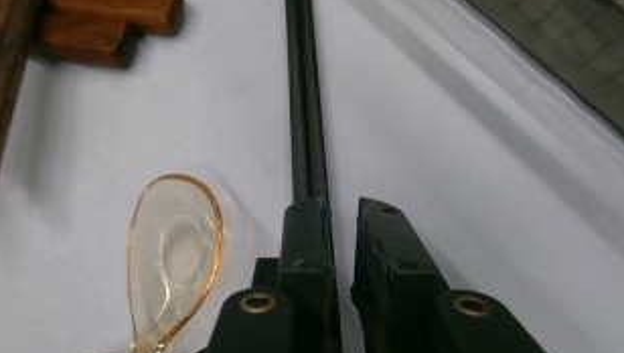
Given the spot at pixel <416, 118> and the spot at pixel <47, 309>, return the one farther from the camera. The spot at pixel <416, 118> is the more distant one.
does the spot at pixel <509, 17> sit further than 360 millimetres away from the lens no
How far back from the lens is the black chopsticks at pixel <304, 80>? It's about 147 millimetres away.
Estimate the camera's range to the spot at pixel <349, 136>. Close to 142 millimetres.
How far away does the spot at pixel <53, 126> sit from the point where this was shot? 143 millimetres or so.
